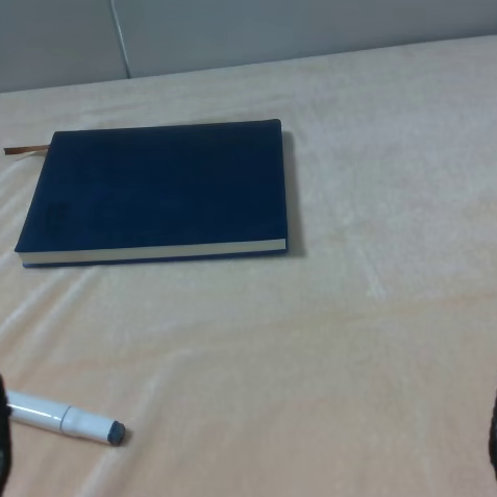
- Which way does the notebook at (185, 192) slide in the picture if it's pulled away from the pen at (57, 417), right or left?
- Right
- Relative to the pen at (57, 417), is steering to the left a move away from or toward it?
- Toward
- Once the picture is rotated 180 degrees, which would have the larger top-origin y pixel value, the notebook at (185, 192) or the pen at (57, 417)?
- The notebook
